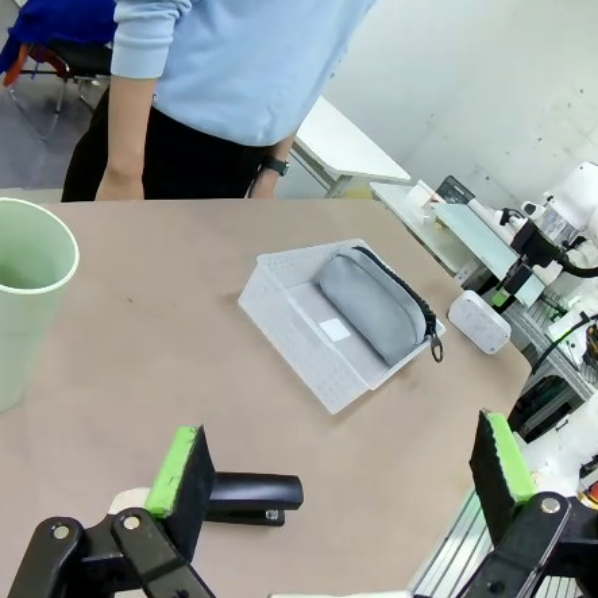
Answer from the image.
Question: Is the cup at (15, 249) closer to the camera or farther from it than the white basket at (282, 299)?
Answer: Closer

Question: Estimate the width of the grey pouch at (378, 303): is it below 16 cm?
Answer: Yes

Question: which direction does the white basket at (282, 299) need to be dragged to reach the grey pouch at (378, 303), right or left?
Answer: Right

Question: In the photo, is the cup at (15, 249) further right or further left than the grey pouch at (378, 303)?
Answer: Left

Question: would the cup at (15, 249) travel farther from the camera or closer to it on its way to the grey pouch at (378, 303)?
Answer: Farther

